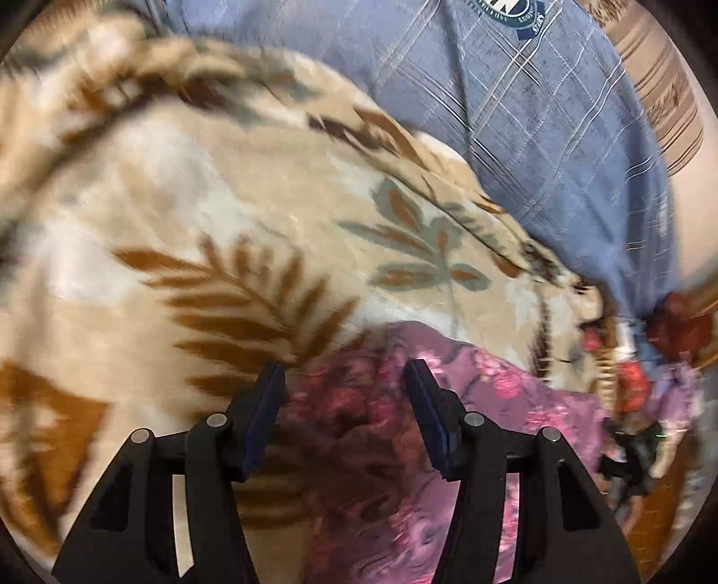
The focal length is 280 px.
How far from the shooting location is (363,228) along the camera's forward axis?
7.56 inches

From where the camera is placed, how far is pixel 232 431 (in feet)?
0.233

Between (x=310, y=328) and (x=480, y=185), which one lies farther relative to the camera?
(x=480, y=185)

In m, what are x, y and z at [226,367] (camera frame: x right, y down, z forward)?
(-0.053, 0.033, 0.112)

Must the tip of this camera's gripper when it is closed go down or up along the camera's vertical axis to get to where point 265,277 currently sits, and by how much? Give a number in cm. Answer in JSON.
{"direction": "up", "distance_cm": 4.3}

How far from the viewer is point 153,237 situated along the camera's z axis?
99 millimetres

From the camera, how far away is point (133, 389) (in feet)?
0.286

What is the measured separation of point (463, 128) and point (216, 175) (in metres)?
0.261

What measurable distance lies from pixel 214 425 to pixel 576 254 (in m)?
0.506

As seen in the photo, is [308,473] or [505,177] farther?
[505,177]

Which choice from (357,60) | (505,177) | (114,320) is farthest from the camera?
(505,177)

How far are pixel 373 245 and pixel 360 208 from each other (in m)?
0.032

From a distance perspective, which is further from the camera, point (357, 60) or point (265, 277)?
point (357, 60)

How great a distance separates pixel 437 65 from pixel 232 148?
0.738 ft

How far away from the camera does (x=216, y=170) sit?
0.126 metres

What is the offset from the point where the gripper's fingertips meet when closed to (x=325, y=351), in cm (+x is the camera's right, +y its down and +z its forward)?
(-1.0, -0.5, 0.8)

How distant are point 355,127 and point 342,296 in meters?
0.164

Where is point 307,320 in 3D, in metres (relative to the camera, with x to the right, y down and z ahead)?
(-0.019, 0.014, 0.140)

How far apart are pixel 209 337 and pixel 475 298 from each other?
0.216 metres

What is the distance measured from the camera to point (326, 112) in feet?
0.680

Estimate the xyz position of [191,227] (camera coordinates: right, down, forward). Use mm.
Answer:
(-73, -31, 114)

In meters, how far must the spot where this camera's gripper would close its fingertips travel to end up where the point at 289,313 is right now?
0.037

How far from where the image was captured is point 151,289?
0.100 m

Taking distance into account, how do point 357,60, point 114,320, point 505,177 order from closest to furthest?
point 114,320 → point 357,60 → point 505,177

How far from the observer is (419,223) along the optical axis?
0.228 metres

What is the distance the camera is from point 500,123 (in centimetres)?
23.3

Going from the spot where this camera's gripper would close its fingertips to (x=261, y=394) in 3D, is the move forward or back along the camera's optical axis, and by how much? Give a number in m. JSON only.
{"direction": "back", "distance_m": 0.042}
